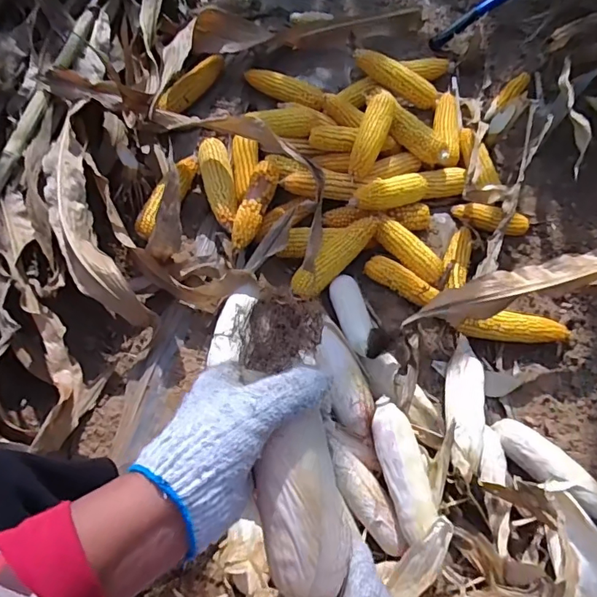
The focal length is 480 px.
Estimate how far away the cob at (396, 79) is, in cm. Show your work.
Edges: (354, 51), (436, 101)
Real size: about 19.8 cm
Apparent size = sqrt((436 - 354)^2 + (101 - 51)^2) = 96 px
Distance from the camera = focal length * real size / apparent size = 480 * 19.8 / 96 = 99.0 cm
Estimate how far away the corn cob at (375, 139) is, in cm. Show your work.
Edges: (387, 91), (356, 178)
Real size: about 17.2 cm
Apparent size = sqrt((387 - 356)^2 + (178 - 91)^2) = 92 px
Distance from the camera = focal length * real size / apparent size = 480 * 17.2 / 92 = 89.7 cm
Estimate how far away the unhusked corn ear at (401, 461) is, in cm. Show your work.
Edges: (381, 397), (425, 535)
Real size: about 19.7 cm
Apparent size = sqrt((425 - 381)^2 + (535 - 397)^2) = 145 px
Distance from the camera = focal length * real size / apparent size = 480 * 19.7 / 145 = 65.2 cm
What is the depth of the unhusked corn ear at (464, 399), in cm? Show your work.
Edges: (462, 335), (466, 483)
Real size: about 22.4 cm
Apparent size = sqrt((466 - 462)^2 + (483 - 335)^2) = 148 px
Distance from the camera = focal length * real size / apparent size = 480 * 22.4 / 148 = 72.6 cm
